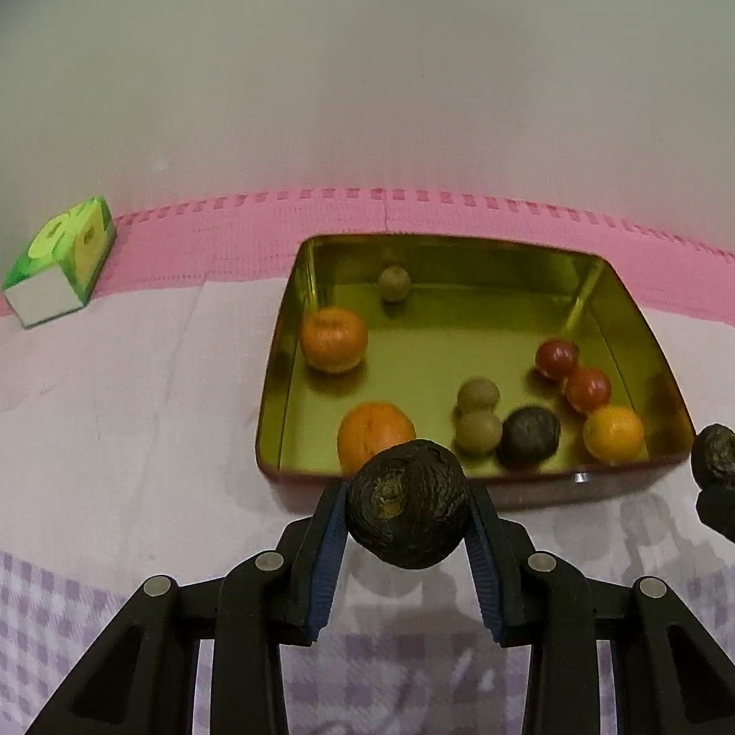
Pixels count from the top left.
**I'm curious how wide the dark wrinkled fruit at x=410, y=496 is. Roughly is fine.**
4 centimetres

**the dark wrinkled fruit at x=410, y=496 vs the orange at x=372, y=427, which is further away**
the orange

**Estimate depth: the gold tray at x=482, y=303. Roughly is fine.**
30 centimetres

